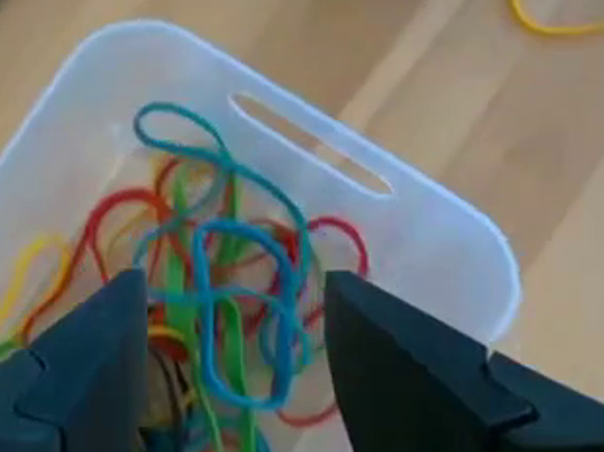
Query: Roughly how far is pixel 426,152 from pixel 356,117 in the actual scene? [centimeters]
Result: Around 3.0 cm, point to point.
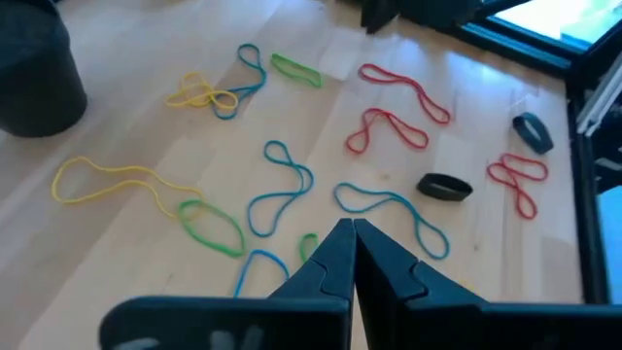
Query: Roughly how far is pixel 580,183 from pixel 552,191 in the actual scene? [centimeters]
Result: Around 5.0 cm, point to point.
